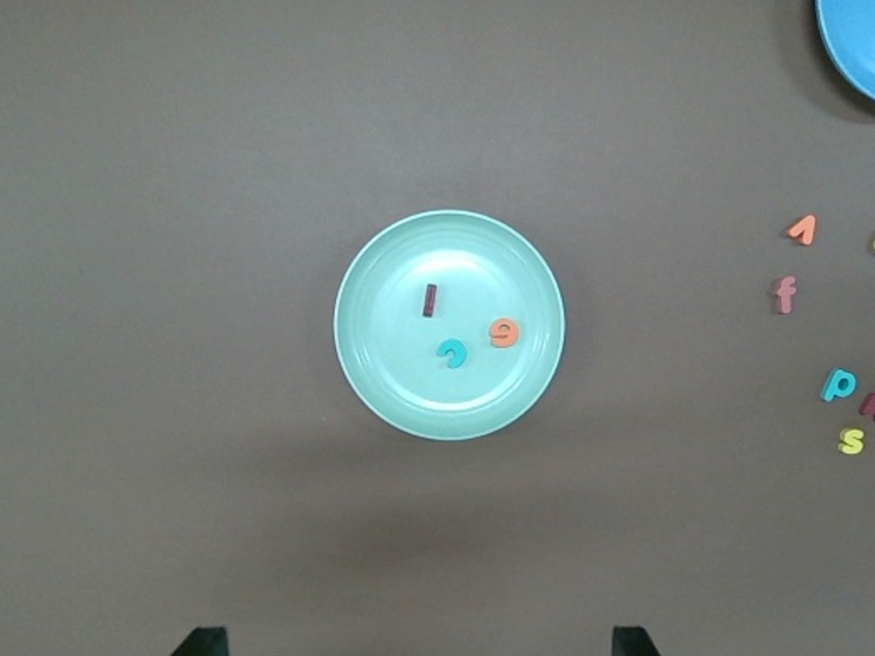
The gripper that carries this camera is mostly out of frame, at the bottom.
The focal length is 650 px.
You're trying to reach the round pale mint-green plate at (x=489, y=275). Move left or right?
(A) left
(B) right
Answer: (B)
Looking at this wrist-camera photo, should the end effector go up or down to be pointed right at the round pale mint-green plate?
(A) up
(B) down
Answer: (A)
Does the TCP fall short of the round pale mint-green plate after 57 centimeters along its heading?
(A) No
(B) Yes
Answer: (A)
